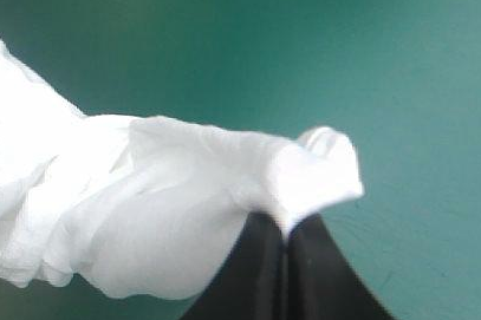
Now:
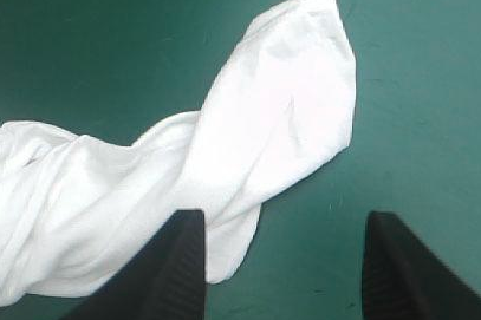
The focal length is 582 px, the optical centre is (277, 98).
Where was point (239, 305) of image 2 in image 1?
out of view
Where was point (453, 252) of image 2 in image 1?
out of view
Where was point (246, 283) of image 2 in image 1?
out of view
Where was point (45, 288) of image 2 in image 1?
out of view
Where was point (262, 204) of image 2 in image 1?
out of view
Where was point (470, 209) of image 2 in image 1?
out of view
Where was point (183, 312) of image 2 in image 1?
on the gripper
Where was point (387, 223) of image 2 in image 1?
on the gripper
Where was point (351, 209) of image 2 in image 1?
out of view
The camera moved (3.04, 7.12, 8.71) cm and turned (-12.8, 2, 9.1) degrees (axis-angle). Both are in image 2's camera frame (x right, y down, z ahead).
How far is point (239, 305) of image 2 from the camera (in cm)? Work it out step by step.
In image 1: out of view, so can't triangulate
Depth ≈ 32.5 cm
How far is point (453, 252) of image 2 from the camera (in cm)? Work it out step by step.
In image 1: out of view, so can't triangulate
Depth ≈ 32.0 cm
